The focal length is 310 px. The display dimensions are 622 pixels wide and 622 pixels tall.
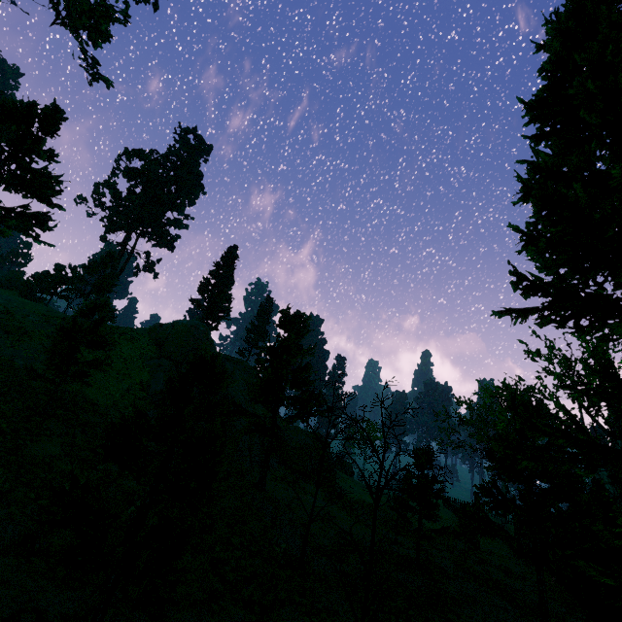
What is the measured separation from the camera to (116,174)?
171 ft

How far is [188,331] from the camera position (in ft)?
105

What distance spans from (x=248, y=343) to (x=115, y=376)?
31089 mm

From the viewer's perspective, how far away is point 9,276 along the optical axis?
57.4 meters

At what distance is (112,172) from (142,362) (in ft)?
120

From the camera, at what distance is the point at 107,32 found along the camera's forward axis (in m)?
23.3

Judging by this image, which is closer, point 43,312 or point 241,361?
point 43,312

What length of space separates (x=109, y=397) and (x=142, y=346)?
7036mm

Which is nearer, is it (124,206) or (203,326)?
(203,326)

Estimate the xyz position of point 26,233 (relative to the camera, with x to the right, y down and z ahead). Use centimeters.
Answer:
(-2002, -544, 2191)

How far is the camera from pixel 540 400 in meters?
14.0

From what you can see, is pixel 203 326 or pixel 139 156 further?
pixel 139 156

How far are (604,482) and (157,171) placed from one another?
6489cm

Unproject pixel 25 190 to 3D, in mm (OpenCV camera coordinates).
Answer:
(-20407, -8657, 22250)

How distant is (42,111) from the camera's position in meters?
22.9

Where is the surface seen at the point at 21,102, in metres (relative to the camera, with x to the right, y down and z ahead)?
(-20.29, -14.63, 21.83)

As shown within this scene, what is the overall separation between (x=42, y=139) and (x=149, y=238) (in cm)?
3281

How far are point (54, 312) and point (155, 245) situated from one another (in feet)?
74.8

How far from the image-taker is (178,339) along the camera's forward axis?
31172 millimetres

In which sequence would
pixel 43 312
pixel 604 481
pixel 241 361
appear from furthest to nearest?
pixel 241 361 → pixel 43 312 → pixel 604 481

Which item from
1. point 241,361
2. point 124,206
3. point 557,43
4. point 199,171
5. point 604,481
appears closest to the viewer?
point 557,43

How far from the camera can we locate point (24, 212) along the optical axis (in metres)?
21.2

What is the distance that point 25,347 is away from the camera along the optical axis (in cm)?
2447
